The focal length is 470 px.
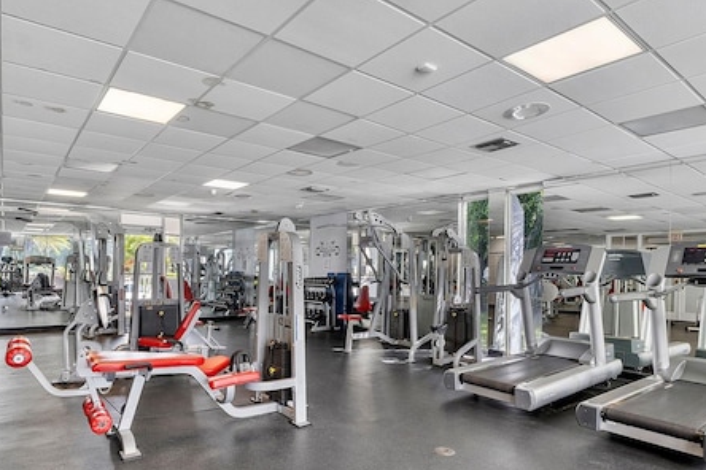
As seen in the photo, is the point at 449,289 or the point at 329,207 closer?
the point at 449,289

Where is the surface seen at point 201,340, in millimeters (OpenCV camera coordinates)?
(-2357, 1644, 6930)

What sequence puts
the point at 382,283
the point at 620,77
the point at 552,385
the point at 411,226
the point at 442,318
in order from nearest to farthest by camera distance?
the point at 620,77 → the point at 552,385 → the point at 442,318 → the point at 382,283 → the point at 411,226

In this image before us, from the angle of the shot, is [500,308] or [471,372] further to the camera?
[500,308]

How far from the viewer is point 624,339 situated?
18.7 feet

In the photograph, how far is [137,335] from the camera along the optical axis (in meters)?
5.73

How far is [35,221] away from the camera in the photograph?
38.5ft

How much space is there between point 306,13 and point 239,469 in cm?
280

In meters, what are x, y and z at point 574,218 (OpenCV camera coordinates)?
(4.75, -0.32, 10.47)

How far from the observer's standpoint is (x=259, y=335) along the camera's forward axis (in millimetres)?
4126

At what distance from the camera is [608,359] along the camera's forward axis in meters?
5.06

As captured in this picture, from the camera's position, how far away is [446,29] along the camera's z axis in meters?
2.87

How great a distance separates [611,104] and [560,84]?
66 cm

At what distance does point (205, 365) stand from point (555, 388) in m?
3.08

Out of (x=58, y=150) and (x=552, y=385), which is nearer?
(x=552, y=385)

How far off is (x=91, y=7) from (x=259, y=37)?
36.7 inches

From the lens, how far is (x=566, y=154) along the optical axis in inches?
220

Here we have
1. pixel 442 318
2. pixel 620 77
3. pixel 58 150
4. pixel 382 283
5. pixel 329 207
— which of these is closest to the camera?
pixel 620 77

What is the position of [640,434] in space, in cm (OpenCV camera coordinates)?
(205, 145, 340)

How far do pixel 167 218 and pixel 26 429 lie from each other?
26.0 feet

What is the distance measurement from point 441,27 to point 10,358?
126 inches

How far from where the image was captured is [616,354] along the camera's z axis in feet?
18.4

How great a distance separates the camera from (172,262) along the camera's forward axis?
7.59 meters
